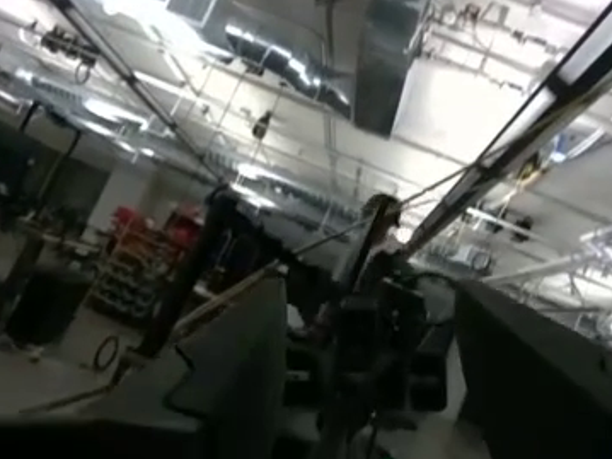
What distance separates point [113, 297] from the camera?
Roughly 154.2in.
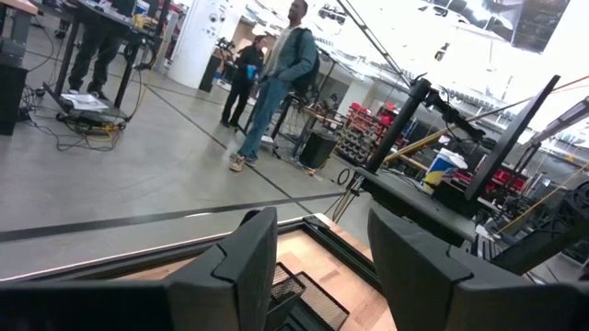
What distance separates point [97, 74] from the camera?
Roughly 111.0in.
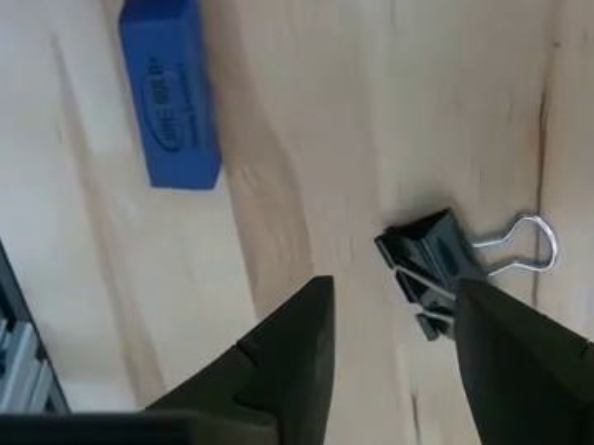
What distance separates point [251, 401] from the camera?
Roughly 2.4in.
